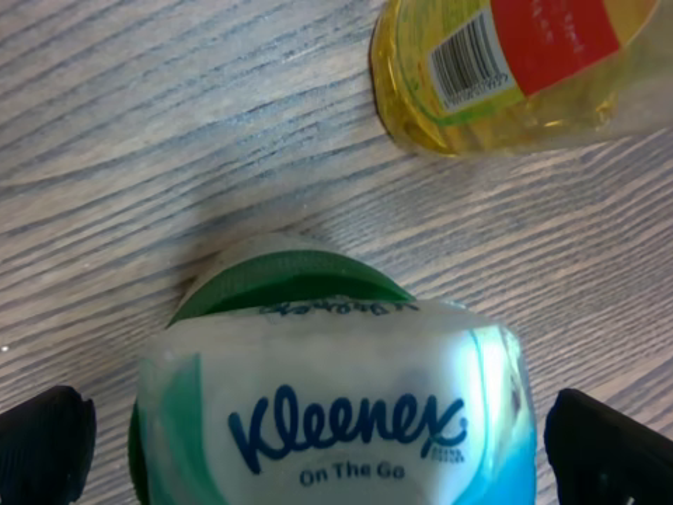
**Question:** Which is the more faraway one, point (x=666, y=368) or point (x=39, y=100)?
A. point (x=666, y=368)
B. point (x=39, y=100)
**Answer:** A.

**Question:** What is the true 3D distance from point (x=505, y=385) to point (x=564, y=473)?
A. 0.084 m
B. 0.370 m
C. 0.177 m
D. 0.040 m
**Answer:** D.

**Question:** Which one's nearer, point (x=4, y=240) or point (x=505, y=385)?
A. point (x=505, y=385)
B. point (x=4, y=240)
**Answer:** A.

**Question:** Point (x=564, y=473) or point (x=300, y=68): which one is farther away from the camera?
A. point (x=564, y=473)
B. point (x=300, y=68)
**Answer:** B.

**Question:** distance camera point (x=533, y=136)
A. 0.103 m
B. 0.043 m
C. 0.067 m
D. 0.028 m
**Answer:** A.

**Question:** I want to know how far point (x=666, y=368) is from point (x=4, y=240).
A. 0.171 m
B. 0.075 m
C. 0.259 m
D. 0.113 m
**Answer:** C.

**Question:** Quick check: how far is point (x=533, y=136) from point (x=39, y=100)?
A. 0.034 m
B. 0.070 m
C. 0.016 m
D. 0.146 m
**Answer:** D.

